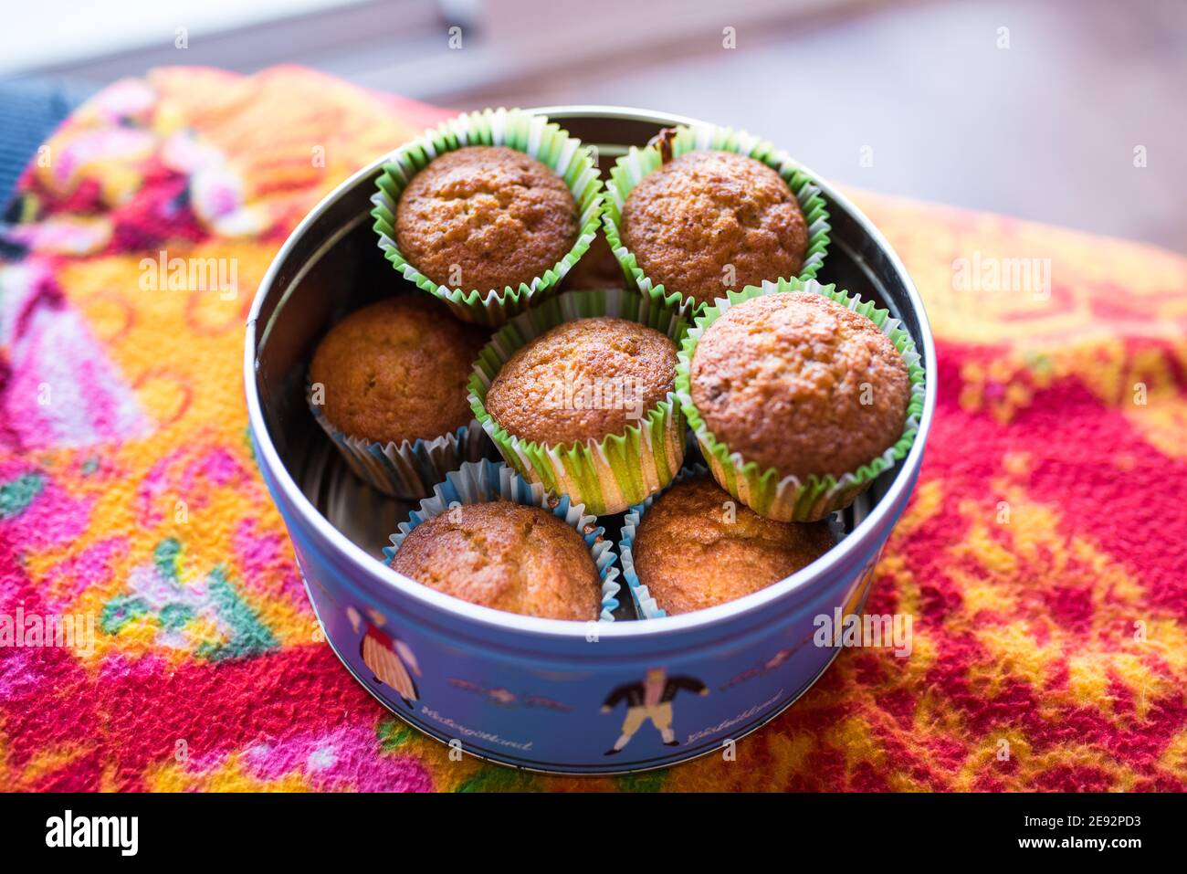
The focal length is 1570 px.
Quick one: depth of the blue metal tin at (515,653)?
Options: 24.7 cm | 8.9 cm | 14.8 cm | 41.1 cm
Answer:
41.1 cm
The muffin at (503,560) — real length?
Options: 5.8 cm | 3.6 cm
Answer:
5.8 cm
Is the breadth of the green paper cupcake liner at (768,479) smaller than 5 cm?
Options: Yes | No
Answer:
No
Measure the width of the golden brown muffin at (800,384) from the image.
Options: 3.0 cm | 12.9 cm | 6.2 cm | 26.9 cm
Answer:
6.2 cm
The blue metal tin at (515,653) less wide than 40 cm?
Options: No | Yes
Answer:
Yes
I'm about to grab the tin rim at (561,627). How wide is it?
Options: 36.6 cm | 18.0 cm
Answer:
18.0 cm
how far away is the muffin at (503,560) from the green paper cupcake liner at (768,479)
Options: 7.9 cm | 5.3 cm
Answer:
7.9 cm
